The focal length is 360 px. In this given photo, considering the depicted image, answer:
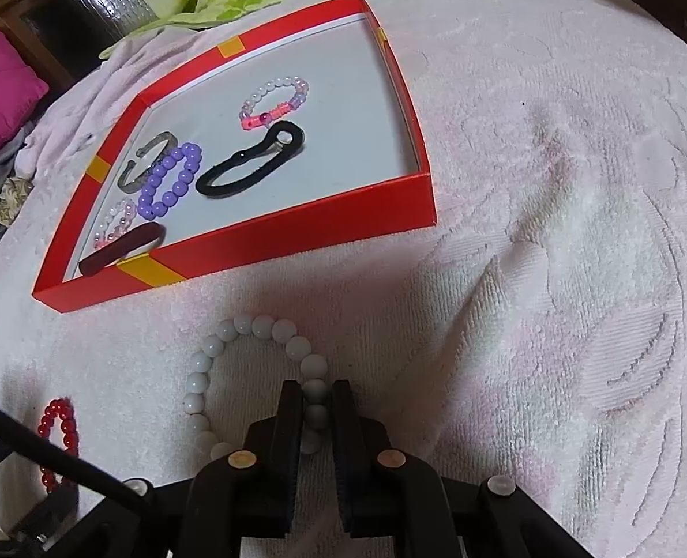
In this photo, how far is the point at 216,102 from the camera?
263 millimetres

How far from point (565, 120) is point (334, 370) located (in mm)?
181

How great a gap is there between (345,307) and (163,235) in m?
0.127

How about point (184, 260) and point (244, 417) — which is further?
point (184, 260)

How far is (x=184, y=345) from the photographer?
0.153 metres

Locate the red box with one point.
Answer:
(249, 244)

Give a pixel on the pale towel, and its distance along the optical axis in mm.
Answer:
[566, 267], 115 mm

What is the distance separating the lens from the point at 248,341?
14.3cm

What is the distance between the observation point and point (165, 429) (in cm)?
13.5

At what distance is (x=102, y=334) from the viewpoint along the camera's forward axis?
17.9cm

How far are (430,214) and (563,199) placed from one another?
60 millimetres

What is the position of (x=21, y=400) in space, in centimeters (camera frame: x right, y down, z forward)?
(-26.0, 9.6, 18.5)

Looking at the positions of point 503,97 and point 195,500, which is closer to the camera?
point 195,500

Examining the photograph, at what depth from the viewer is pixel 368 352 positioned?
0.125 m

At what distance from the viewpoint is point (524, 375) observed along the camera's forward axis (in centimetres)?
10.4

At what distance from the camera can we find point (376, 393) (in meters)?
0.117

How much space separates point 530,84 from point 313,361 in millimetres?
210

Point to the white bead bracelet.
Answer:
(249, 382)

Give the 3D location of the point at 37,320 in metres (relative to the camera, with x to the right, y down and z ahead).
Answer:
(-0.267, 0.032, 0.224)

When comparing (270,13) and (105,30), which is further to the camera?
(105,30)
